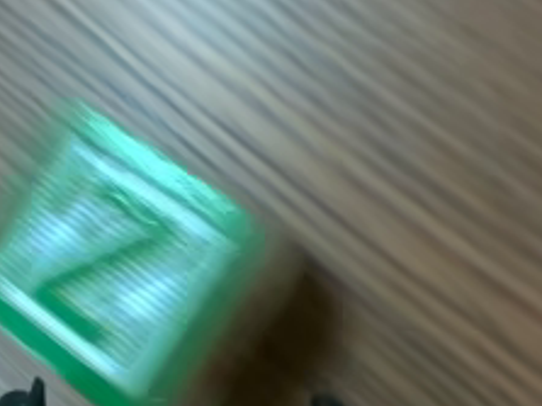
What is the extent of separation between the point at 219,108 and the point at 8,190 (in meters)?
0.039

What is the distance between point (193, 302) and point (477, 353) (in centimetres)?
4.4

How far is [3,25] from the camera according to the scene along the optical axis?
134 mm

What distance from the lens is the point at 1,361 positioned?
0.414 feet

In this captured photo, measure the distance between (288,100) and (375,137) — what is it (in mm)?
15

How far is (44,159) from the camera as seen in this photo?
0.129 metres

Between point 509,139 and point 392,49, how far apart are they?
21 millimetres

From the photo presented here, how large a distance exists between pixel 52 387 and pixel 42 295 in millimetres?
35

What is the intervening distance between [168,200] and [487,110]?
5.1 centimetres

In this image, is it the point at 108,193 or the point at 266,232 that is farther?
the point at 266,232

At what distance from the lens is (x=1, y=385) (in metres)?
0.126

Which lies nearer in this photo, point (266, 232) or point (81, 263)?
point (81, 263)

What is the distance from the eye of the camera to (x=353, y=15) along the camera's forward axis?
4.82 inches

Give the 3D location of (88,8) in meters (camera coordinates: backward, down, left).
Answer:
(-0.131, -0.033, 0.031)

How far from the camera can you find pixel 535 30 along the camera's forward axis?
11.7cm

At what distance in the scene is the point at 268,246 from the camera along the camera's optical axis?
121 mm

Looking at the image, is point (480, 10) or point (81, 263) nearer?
point (81, 263)

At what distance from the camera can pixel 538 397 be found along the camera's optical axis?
4.40 inches

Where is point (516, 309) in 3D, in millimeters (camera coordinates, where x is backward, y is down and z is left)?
(-113, 14, -33)

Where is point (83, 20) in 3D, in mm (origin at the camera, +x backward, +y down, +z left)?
(-131, -31, 32)

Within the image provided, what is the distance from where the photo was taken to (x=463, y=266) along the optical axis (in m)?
0.115
